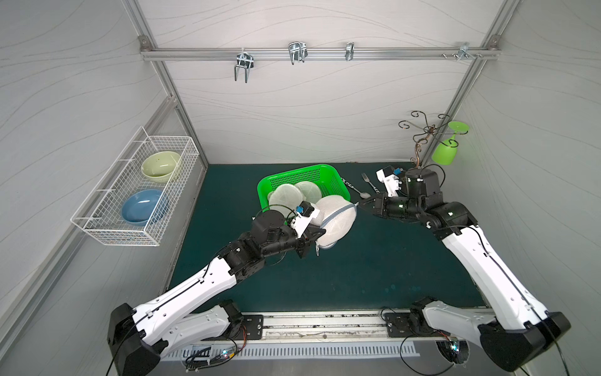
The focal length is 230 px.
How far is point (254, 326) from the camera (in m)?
0.747
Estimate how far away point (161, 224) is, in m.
0.623
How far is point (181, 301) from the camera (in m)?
0.440
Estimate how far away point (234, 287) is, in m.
0.515
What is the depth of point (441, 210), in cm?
49.4
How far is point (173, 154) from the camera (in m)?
0.736
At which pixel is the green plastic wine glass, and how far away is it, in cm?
(445, 153), 97.2 cm
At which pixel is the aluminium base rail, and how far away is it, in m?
(240, 327), 0.743 m
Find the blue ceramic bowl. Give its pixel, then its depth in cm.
(136, 209), 65.8 cm
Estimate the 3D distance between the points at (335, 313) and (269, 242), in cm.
43.1
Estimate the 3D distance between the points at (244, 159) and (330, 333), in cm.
90.6
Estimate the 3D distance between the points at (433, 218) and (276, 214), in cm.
34.9
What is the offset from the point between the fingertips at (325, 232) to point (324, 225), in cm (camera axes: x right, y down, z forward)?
-0.3, -2.4, -1.7
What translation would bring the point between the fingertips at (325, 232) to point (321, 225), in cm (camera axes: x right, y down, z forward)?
-1.2, -2.5, -1.5
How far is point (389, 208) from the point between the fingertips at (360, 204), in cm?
11.2
